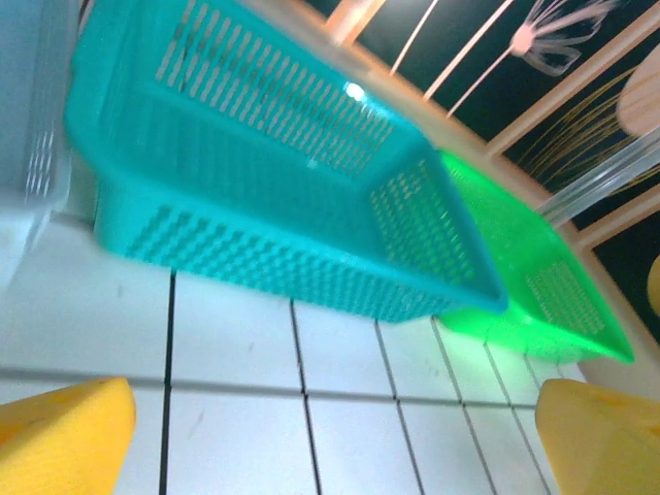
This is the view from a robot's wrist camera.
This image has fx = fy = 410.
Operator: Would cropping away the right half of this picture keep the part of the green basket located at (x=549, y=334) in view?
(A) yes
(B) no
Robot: B
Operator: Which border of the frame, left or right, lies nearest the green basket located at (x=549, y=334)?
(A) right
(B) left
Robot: A
